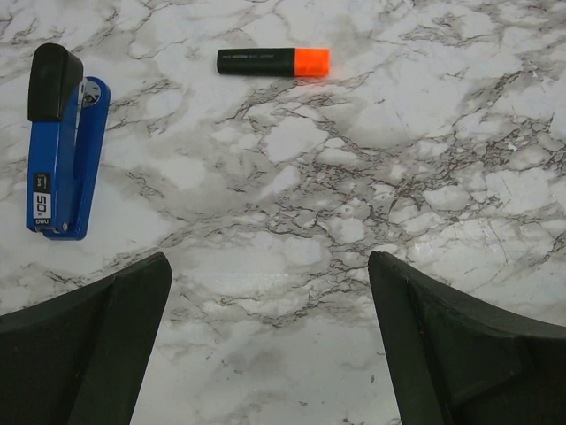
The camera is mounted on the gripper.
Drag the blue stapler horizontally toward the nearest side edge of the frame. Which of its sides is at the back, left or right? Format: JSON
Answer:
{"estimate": "right"}
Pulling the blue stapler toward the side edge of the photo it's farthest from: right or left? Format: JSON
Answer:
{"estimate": "right"}
